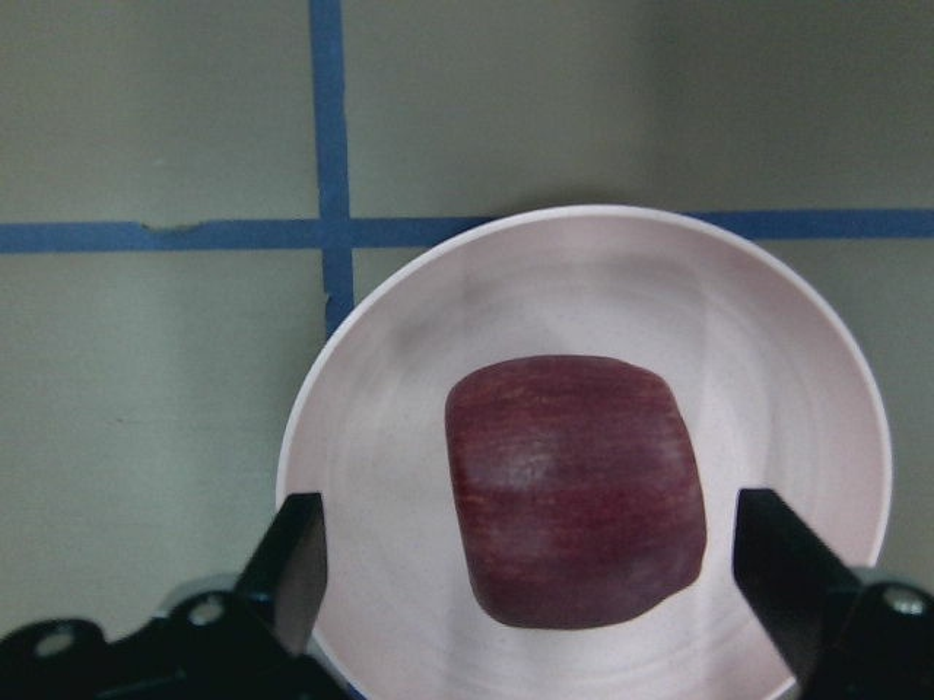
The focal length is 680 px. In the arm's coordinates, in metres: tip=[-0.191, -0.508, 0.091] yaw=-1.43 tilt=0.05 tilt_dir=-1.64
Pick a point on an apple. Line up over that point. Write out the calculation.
Apple: pixel (572, 511)
Going straight down, the gripper lands at: (526, 507)
Offset right in the image ≈ 0.011 m
Offset up in the image ≈ -0.001 m
Image right, in the arm's axes = (cos(yaw), sin(yaw)) = (cos(-1.43), sin(-1.43)) = (0.140, -0.990)
Image up, in the arm's axes = (-sin(yaw), cos(yaw)) = (0.990, 0.140)
Move = offset right × image right + offset up × image up = 0.011 × (0.140, -0.990) + (-0.001) × (0.990, 0.140) = (0.001, -0.011) m
New position = tip + move = (-0.191, -0.508) + (0.001, -0.011) = (-0.190, -0.519) m
Length of the move = √(0.001² + (-0.011)²) = 0.011 m
Lined up to begin with (within 0.02 m)? 0.011 < 0.02, so yes
